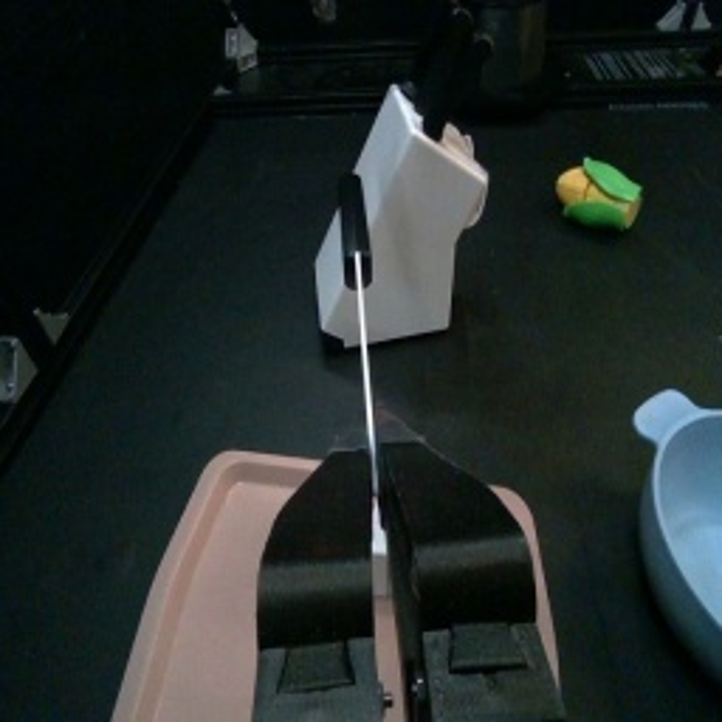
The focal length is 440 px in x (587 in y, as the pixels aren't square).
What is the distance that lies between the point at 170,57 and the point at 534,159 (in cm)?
45.8

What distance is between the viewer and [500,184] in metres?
0.495

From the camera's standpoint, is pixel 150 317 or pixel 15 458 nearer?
pixel 15 458

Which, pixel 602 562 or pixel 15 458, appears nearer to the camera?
pixel 602 562

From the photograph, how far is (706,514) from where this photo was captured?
0.258m

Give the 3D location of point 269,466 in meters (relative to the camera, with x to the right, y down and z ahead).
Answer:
(-0.062, 0.051, 0.292)

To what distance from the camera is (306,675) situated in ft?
0.233

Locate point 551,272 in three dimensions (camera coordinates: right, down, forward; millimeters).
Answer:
(174, -64, 405)

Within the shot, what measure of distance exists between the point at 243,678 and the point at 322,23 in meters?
0.778

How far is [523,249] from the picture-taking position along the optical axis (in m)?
0.426

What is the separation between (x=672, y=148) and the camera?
52.7cm

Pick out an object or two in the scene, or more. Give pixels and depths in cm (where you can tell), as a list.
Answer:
- pink tray (227, 551): 27.1 cm
- knife (362, 339)

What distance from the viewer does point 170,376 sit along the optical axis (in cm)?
35.7

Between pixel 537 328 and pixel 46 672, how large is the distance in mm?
371

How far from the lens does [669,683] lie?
21.9cm

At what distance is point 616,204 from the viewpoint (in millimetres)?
407

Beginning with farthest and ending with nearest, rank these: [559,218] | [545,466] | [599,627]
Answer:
[559,218], [545,466], [599,627]

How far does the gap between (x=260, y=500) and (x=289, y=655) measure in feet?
0.746
